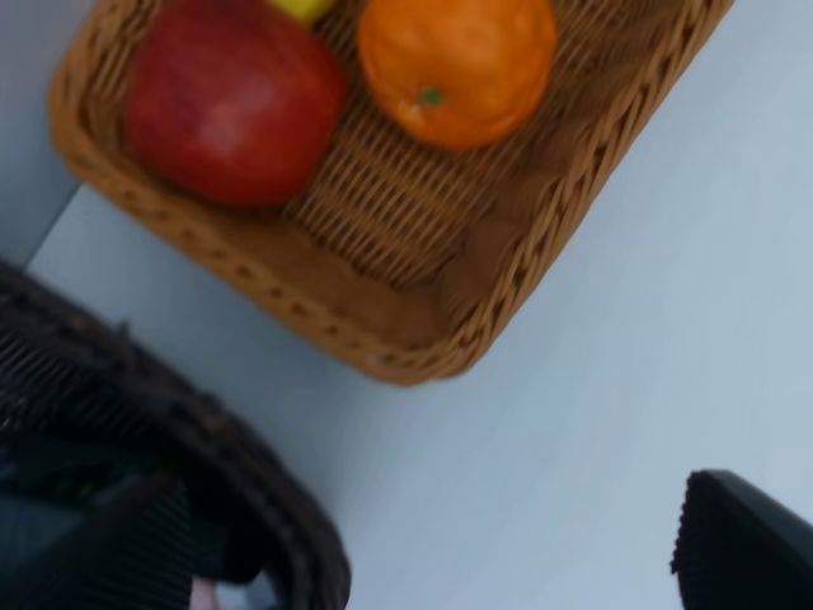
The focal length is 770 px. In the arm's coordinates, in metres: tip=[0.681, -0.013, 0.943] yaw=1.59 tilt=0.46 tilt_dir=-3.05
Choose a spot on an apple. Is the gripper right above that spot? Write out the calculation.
Apple: at (236, 103)
Going straight down, the gripper lands at: (437, 405)
Gap right in the image ~ -0.067 m
Gap up in the image ~ 0.107 m
Image right, in the arm's axes = (cos(yaw), sin(yaw)) = (cos(1.59), sin(1.59)) = (-0.019, 1.000)
Image up, in the arm's axes = (-sin(yaw), cos(yaw)) = (-1.000, -0.019)
Move = gap right * image right + gap up * image up = -0.067 * (-0.019, 1.000) + 0.107 * (-1.000, -0.019) = (-0.106, -0.069) m
Goal = tip + move = (0.681, -0.013) + (-0.106, -0.069) = (0.575, -0.082) m
Length of the move = sqrt((-0.106)**2 + (-0.069)**2) = 0.126 m
Lined up (within 0.02 m)? 0.126 >= 0.02, so no
